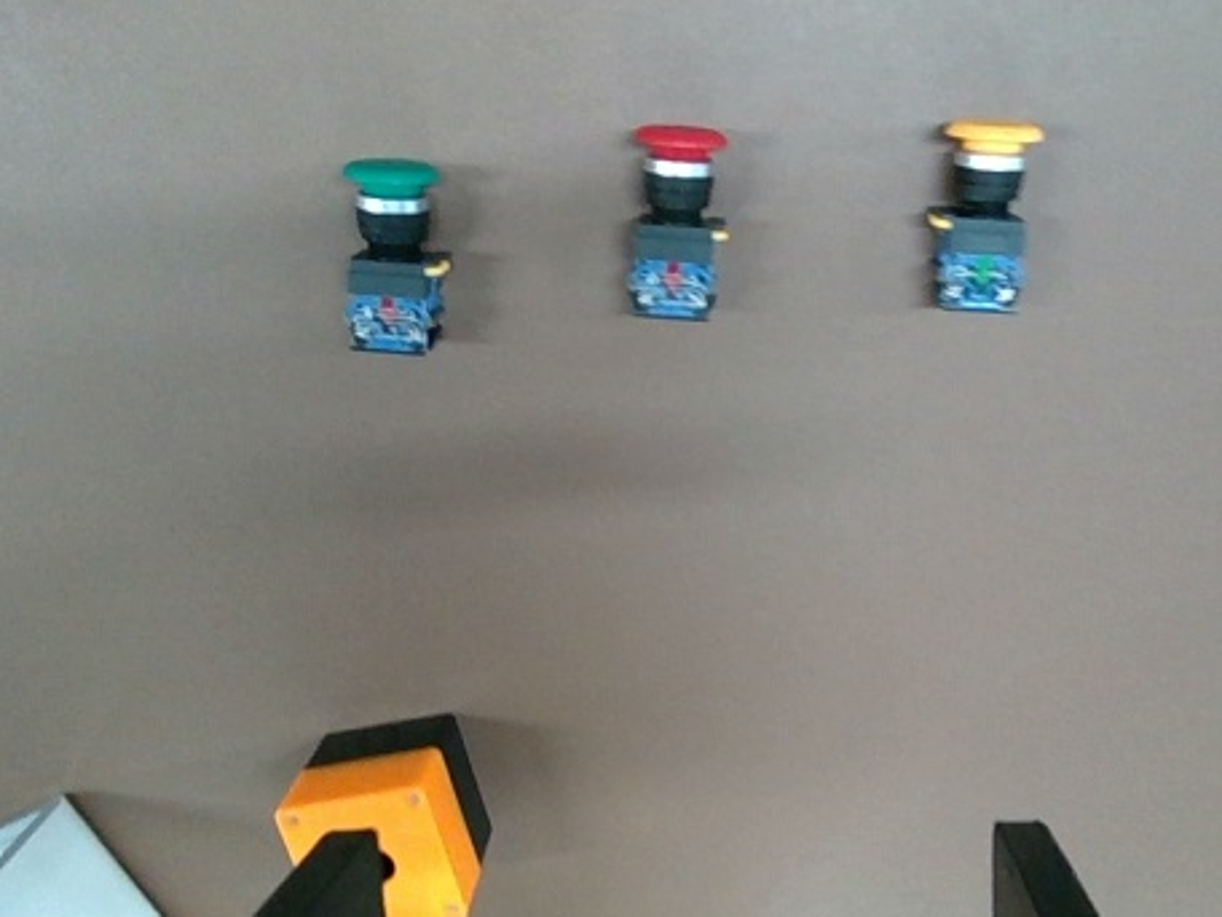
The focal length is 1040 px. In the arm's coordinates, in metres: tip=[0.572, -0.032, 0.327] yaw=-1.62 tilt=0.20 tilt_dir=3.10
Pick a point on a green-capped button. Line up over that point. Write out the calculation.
Green-capped button: at (392, 248)
Spot straight below the gripper: (723, 372)
Gap right in the image ≈ -0.135 m
Gap up in the image ≈ 0.061 m
Image right, in the arm's axes = (cos(yaw), sin(yaw)) = (cos(-1.62), sin(-1.62)) = (-0.049, -0.999)
Image up, in the arm's axes = (-sin(yaw), cos(yaw)) = (0.999, -0.049)
Move = gap right × image right + gap up × image up = -0.135 × (-0.049, -0.999) + 0.061 × (0.999, -0.049) = (0.068, 0.132) m
New position = tip + move = (0.572, -0.032) + (0.068, 0.132) = (0.640, 0.100) m
Distance to move = √(0.068² + 0.132²) = 0.148 m
Lined up already (within 0.02 m)? 0.148 ≥ 0.02, so no
